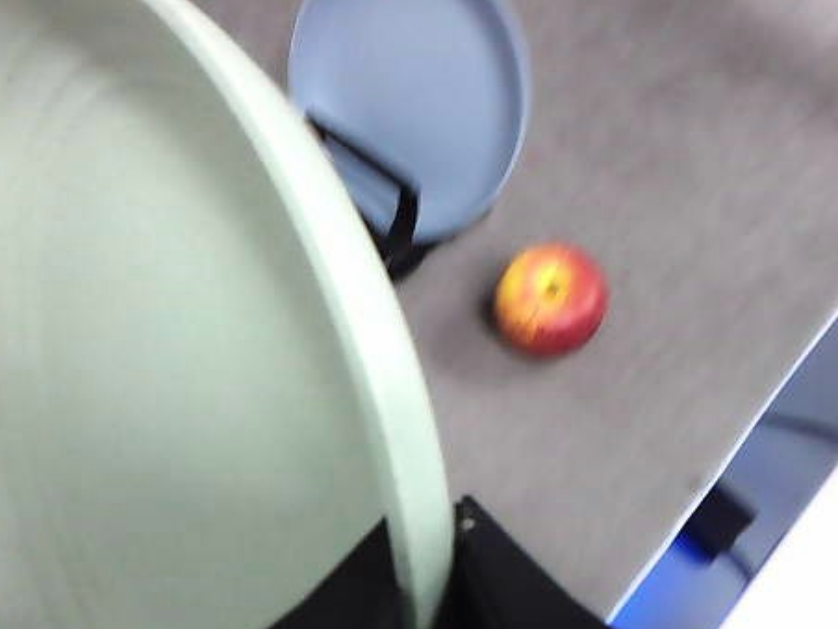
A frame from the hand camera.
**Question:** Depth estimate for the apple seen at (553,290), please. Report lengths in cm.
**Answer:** Somewhere near 52.1 cm.

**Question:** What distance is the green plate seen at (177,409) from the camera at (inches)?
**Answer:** It's about 7.1 in away.

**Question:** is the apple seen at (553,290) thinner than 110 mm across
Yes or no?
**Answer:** yes

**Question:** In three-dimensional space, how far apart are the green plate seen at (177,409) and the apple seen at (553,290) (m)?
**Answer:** 0.366 m

